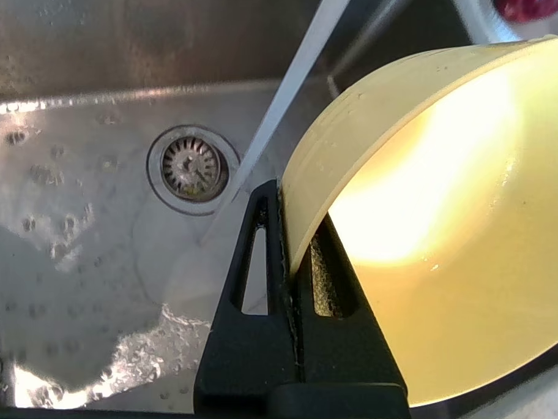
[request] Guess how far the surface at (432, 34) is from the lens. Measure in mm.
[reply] 432
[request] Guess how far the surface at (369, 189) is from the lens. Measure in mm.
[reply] 166
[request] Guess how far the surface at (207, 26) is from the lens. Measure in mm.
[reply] 397
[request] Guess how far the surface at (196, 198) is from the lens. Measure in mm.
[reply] 475
